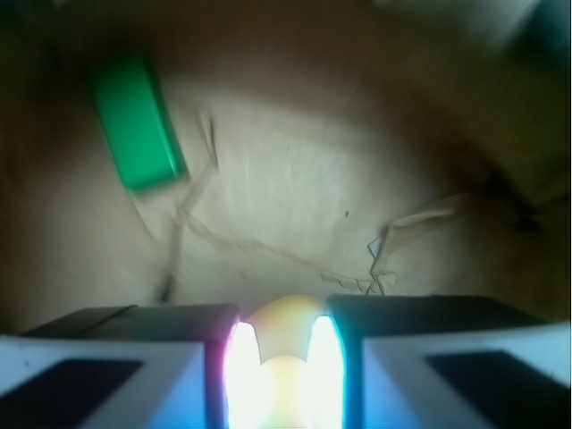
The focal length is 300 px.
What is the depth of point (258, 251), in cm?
15.5
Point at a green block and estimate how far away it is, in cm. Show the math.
Location: (134, 116)
Opposite edges: (115, 61), (156, 184)
Size in pixels = √((156 − 115)² + (184 − 61)²) = 130 px
Actual size ≈ 6.5 cm
Distance from the camera = focal length × actual size / size in pixels = 300 × 6.5 / 130 = 15.0 cm
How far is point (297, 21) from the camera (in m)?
0.120
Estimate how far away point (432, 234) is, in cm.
15.2
